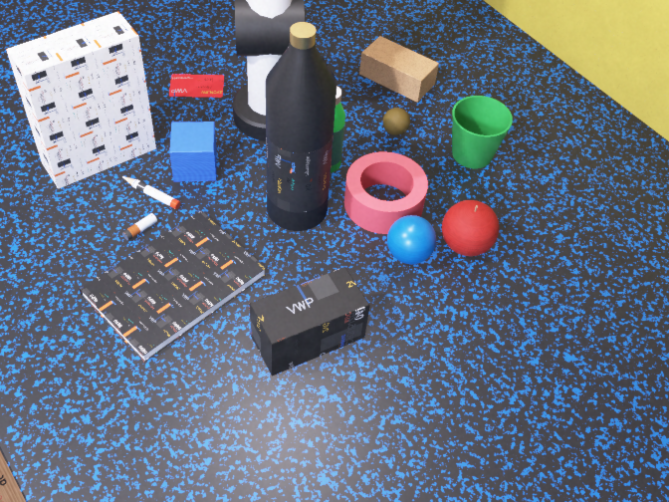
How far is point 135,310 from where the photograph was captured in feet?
3.467

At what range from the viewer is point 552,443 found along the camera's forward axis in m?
0.993

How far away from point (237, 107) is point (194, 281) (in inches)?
12.65

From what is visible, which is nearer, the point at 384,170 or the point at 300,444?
the point at 300,444

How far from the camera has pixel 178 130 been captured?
47.06 inches

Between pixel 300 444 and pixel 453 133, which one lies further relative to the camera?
pixel 453 133

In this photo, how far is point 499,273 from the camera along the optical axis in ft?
3.763

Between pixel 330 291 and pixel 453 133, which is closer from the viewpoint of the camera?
pixel 330 291

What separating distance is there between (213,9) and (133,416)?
2.630 feet

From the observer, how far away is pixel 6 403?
983 mm

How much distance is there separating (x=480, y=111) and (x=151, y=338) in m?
0.601

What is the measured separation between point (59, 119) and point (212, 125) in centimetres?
21.5

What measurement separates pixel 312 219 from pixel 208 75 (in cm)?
36.6

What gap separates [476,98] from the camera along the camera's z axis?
1.252 meters

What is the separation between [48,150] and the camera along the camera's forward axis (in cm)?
113.6

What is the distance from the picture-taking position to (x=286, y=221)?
1.161m

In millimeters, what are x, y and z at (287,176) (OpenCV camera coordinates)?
(-62, -97, 1089)

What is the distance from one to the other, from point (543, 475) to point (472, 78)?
70.2 cm

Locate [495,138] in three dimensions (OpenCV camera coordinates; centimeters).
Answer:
(23.3, -16.3, 120.8)

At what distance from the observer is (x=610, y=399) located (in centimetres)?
103.4

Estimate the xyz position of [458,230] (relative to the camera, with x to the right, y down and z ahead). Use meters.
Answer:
(0.166, -0.027, 1.115)
